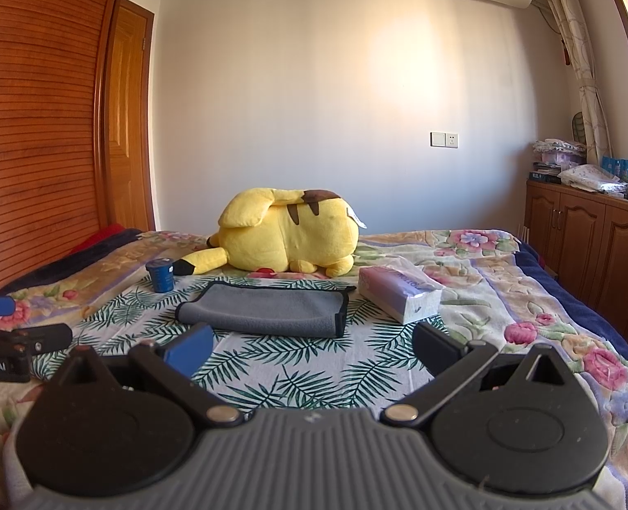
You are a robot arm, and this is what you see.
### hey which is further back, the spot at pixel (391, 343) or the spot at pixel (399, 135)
The spot at pixel (399, 135)

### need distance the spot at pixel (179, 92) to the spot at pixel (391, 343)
Approx. 2.01 m

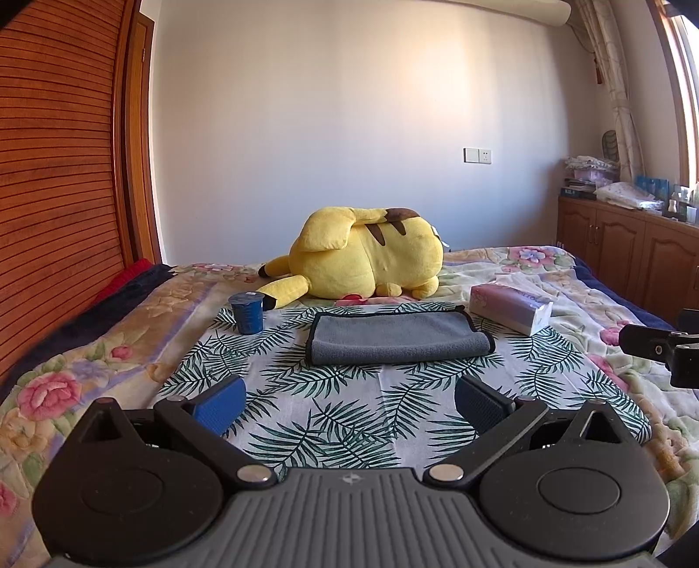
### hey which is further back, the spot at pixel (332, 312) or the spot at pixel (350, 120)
The spot at pixel (350, 120)

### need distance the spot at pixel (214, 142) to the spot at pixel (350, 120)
Approx. 0.77 m

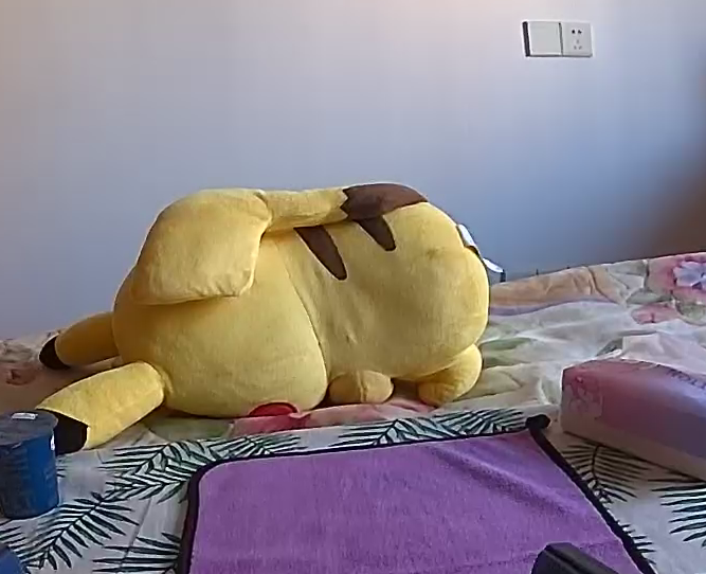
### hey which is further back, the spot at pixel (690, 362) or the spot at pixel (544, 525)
The spot at pixel (690, 362)

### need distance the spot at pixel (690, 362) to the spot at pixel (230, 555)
Approx. 0.39 m

